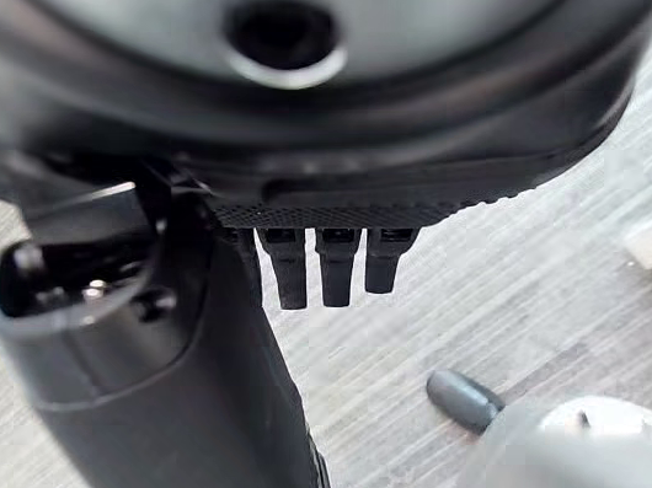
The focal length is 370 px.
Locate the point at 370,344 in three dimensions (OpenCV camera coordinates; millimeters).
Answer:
(73, 166, 597)

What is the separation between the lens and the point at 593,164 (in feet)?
1.867

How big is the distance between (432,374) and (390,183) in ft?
1.837

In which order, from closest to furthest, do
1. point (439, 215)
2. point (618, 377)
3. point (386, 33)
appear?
point (386, 33) < point (439, 215) < point (618, 377)

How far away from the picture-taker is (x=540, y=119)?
0.201ft

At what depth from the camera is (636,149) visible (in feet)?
1.840

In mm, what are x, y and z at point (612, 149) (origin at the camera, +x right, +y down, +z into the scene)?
(434, -143, 567)

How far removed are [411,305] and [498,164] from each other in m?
0.544

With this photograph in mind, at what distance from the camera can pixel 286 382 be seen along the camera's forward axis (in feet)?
0.263

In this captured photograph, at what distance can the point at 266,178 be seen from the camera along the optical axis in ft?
0.217

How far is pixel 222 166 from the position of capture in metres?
0.061

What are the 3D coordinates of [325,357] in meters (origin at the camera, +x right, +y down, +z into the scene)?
(-0.001, 0.191, 0.610)

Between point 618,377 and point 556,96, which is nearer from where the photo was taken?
point 556,96

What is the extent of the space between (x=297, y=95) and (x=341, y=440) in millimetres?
636

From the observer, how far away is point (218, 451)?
0.059 metres

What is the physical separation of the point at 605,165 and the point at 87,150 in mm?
694

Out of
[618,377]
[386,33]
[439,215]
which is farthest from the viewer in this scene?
[618,377]

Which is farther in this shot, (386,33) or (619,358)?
(619,358)

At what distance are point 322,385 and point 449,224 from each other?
13.23 inches

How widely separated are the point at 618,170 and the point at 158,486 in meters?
0.702

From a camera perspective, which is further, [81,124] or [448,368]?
[448,368]

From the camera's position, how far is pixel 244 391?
6.2cm

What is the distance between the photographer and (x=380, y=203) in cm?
7.9
